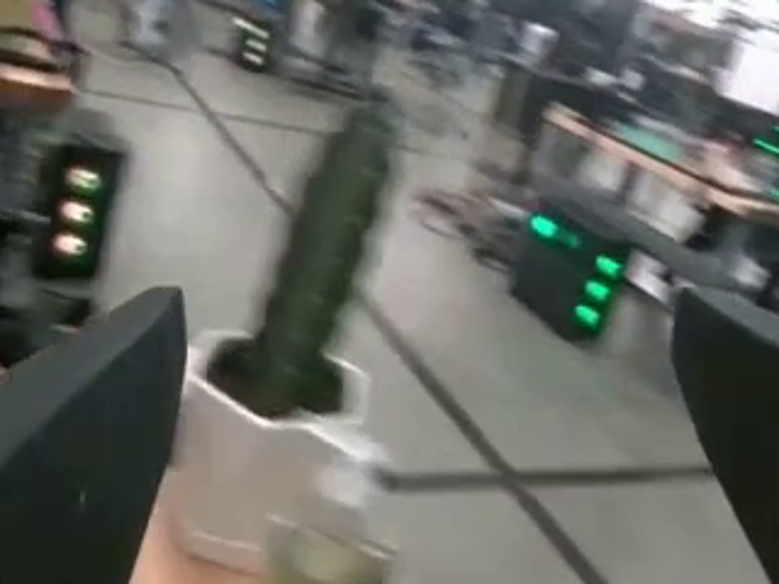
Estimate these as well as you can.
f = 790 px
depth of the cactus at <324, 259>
Around 549mm.

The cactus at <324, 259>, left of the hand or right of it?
Left.

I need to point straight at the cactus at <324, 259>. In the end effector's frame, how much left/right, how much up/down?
22mm left / 179mm down.

